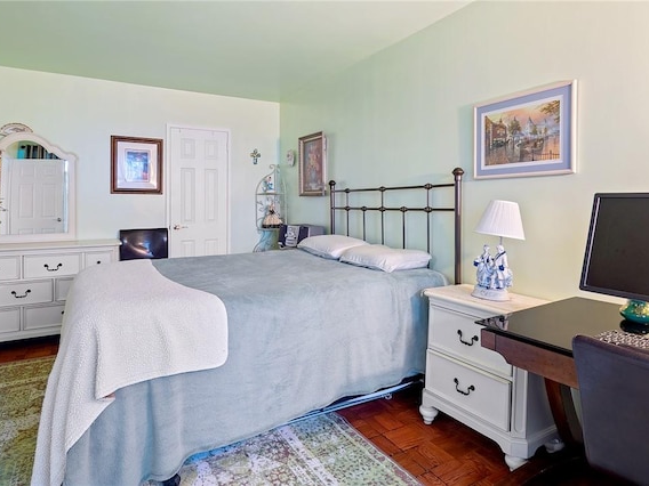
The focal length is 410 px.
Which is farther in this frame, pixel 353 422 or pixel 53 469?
pixel 353 422

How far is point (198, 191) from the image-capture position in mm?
4651

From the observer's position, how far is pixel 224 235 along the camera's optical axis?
4804 millimetres

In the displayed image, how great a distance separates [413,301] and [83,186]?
347 centimetres

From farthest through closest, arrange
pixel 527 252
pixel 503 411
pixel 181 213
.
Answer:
pixel 181 213, pixel 527 252, pixel 503 411

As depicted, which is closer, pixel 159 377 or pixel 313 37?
pixel 159 377

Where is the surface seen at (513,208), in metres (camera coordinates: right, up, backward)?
(0.96, 0.18, -2.06)

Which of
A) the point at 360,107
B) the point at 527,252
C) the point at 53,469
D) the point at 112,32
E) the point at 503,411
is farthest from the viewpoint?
the point at 360,107

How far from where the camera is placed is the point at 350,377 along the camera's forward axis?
7.17 feet

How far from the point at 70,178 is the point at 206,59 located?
1797 mm

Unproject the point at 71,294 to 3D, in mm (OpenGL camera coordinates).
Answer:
(-1277, -263, -2119)

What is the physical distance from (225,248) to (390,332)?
294 cm

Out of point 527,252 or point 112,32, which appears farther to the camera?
point 112,32

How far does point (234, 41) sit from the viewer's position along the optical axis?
10.3ft

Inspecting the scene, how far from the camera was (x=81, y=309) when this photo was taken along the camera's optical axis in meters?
1.66

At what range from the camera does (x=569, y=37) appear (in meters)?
1.99

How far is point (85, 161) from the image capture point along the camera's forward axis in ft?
13.5

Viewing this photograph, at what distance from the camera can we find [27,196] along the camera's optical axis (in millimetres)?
3937

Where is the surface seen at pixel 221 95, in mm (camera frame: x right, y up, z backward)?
(-1161, 1664, -4676)

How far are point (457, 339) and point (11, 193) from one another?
13.5 ft

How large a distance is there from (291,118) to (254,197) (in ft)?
3.37

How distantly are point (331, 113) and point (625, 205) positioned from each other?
2888 millimetres

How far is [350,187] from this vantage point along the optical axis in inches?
146
